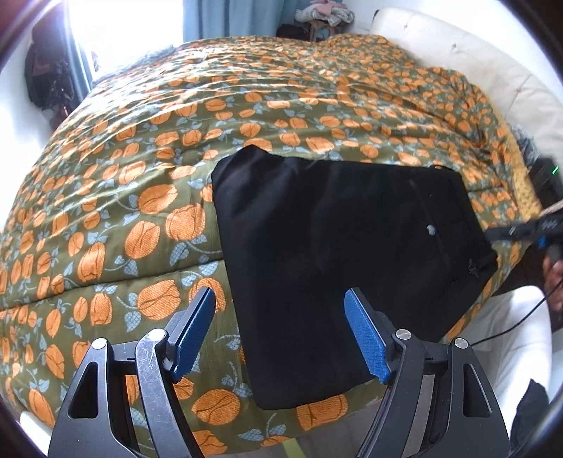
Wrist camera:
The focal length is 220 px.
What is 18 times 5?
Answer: It is 90.
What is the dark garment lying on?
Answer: The dark garment is lying on a patterned cover.
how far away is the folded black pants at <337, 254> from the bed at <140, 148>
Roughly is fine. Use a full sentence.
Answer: A string stretched from the bed at <140, 148> to the folded black pants at <337, 254> would measure 351 mm.
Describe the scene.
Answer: A dark folded garment lies on a green cover with an orange leaf-like pattern. Black gripper fingers reach in from the bottom of the view. A window with curtains is in the background.
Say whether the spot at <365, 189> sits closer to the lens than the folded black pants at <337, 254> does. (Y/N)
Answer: N
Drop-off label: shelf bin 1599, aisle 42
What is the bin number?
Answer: The bin number is 1599.
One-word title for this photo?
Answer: Laundry
